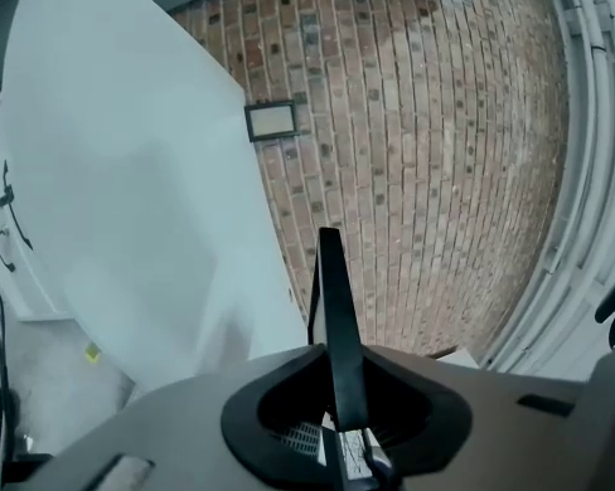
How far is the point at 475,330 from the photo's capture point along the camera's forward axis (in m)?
1.159

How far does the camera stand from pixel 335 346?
0.294 ft

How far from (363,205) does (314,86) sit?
44.3cm

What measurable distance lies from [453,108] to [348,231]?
0.639 meters

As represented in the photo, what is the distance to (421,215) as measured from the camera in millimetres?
700

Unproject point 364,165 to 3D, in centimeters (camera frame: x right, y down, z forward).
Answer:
(19.3, -28.3, 61.6)

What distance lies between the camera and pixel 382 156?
1.969 ft

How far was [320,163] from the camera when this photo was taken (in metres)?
0.615

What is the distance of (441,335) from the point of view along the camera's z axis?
1120 mm

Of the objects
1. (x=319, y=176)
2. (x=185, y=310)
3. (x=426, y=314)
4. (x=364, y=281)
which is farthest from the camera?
(x=426, y=314)

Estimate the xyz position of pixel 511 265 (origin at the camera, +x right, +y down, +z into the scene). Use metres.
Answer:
(1.366, 0.126, 0.851)

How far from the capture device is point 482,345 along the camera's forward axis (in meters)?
1.332

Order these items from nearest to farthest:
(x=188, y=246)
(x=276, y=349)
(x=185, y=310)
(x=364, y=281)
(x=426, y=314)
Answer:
(x=185, y=310), (x=188, y=246), (x=276, y=349), (x=364, y=281), (x=426, y=314)

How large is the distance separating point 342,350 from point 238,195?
40.9 cm

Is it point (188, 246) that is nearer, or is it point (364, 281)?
point (188, 246)

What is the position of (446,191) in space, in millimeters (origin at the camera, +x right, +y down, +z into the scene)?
(572, -232, 651)

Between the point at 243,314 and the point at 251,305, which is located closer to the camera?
the point at 243,314

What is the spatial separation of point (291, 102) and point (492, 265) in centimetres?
134.8

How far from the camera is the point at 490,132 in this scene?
0.519 meters

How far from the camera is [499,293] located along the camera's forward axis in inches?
38.27

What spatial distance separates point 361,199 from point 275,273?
40.2 centimetres

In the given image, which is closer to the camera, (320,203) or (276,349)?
(276,349)

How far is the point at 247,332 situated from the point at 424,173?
2.508ft
